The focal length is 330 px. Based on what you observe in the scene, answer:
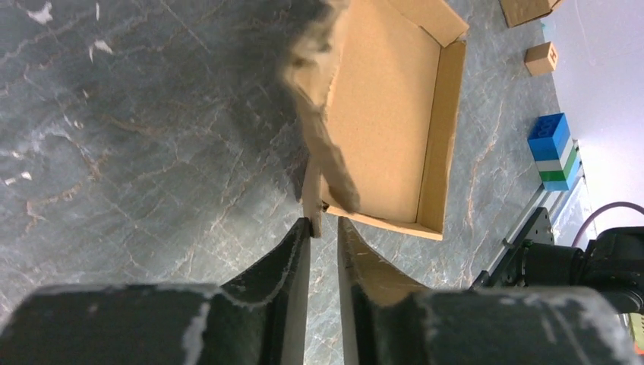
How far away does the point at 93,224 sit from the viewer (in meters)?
0.162

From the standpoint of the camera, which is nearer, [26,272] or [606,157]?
[26,272]

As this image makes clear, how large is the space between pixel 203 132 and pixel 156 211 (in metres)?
0.052

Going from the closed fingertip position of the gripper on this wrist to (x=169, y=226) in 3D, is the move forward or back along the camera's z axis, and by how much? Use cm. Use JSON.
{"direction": "forward", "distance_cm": 3.4}

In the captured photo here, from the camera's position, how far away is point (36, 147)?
15.0cm

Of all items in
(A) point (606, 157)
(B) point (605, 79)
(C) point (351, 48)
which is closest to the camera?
(C) point (351, 48)

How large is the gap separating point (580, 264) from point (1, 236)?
50.4cm

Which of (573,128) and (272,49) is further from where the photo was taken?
(573,128)

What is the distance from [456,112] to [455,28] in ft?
0.270

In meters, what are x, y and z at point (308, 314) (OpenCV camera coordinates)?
(-0.013, 0.095, 0.238)

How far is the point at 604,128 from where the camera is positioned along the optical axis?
21.74 inches

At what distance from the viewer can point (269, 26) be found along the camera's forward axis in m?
0.224

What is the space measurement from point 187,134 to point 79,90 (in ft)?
0.177

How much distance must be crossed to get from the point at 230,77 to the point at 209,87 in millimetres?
15

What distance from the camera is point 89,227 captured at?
161mm

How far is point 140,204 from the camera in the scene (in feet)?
0.574

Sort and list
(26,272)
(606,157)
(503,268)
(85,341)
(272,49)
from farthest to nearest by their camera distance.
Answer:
(606,157) > (503,268) > (272,49) > (26,272) > (85,341)

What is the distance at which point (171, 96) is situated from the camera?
18.5 centimetres

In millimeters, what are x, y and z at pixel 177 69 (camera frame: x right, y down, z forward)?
(-86, -65, 187)

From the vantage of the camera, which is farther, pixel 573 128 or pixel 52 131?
pixel 573 128

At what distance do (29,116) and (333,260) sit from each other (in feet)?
0.645

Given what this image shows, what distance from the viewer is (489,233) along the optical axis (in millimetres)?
398

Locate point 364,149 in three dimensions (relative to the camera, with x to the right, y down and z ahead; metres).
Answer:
(0.030, -0.028, 0.271)

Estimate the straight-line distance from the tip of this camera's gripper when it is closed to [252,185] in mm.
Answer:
82

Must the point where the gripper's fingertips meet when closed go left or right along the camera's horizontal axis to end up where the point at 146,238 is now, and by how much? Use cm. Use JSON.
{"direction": "left", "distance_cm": 9.6}

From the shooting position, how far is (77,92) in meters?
0.159

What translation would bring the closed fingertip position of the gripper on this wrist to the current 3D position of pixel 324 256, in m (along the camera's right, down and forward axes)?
(0.000, 0.036, 0.099)
